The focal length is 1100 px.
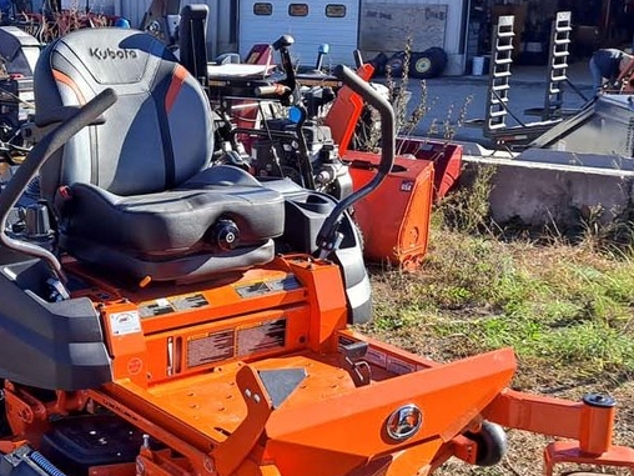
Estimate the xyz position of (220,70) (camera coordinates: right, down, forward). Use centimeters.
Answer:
(-38, -64, 431)

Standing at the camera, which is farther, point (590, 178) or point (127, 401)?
point (590, 178)

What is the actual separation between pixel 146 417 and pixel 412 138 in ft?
17.6

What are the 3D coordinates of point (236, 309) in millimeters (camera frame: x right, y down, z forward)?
(-262, 231, 3556)

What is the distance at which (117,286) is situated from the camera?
11.5ft

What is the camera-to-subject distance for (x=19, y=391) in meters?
3.61

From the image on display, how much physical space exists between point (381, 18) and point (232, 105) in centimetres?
1681

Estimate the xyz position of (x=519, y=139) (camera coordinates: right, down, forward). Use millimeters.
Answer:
(1735, -839, 9902)

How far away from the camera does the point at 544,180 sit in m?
7.82

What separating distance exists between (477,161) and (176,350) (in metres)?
4.94

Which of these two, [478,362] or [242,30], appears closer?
[478,362]

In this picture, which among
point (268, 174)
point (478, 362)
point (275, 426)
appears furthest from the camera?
point (268, 174)

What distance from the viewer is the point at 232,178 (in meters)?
3.95

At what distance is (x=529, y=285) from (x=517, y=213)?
5.33 feet

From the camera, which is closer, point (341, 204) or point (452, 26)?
point (341, 204)

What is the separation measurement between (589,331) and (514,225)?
7.70 ft

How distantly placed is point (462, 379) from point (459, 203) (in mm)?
4966

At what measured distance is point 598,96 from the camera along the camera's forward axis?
10.2m

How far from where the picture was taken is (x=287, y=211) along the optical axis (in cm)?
388

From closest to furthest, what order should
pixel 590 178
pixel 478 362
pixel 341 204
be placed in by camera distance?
pixel 478 362
pixel 341 204
pixel 590 178

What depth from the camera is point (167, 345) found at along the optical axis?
3.37m

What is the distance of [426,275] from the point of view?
21.8ft

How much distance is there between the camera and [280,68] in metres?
4.63
